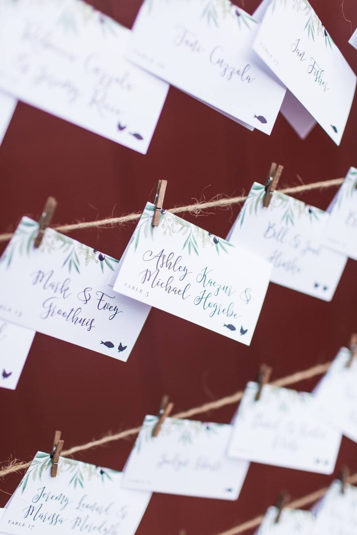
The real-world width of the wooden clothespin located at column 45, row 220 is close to 0.6 cm.
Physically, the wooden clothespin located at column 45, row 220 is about 3.0 cm in length.
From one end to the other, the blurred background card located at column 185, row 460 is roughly 8.6 cm.
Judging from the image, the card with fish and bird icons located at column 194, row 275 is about 9.2 cm long.
